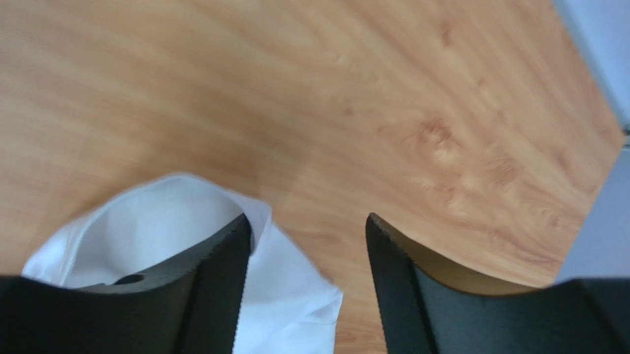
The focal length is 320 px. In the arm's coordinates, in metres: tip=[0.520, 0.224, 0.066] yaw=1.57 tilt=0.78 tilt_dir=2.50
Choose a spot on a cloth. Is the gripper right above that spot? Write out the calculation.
Cloth: pixel (163, 217)
Going straight down, the gripper lands at: (274, 188)
Offset right in the image ≈ -0.060 m
Offset up in the image ≈ -0.001 m
Image right, in the arm's axes = (cos(yaw), sin(yaw)) = (cos(1.57), sin(1.57)) = (0.001, 1.000)
Image up, in the arm's axes = (-sin(yaw), cos(yaw)) = (-1.000, 0.001)
Move = offset right × image right + offset up × image up = -0.060 × (0.001, 1.000) + (-0.001) × (-1.000, 0.001) = (0.001, -0.060) m
Goal = tip + move = (0.520, 0.224) + (0.001, -0.060) = (0.521, 0.164) m
Distance to move = √(0.001² + (-0.060)²) = 0.060 m
Lined up (within 0.02 m)? 0.060 ≥ 0.02, so no
